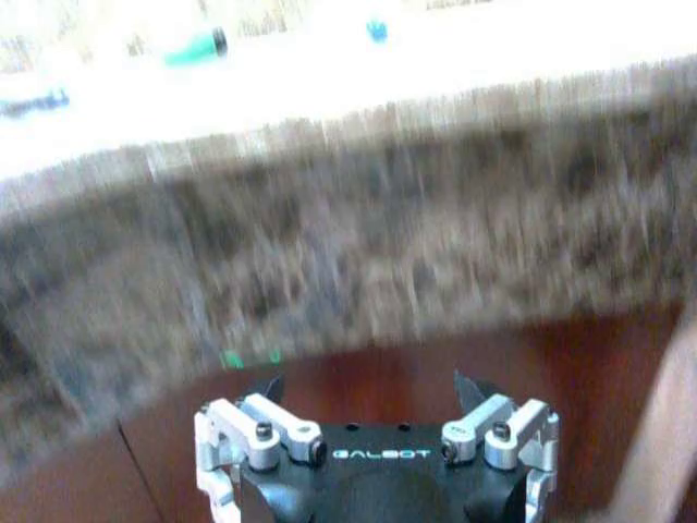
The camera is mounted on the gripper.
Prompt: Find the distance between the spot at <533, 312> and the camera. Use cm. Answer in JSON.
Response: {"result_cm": 40.6}

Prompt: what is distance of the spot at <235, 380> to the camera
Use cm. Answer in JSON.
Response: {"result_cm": 45.8}

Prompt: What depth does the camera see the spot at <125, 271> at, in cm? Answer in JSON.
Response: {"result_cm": 31.7}

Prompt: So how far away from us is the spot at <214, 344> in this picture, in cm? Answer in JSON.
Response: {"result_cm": 37.3}

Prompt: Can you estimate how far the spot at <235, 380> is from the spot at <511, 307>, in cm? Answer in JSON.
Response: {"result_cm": 34.6}

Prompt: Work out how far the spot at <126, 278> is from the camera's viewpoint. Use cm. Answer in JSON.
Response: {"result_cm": 31.8}

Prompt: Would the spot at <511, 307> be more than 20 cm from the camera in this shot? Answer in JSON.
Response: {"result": true}

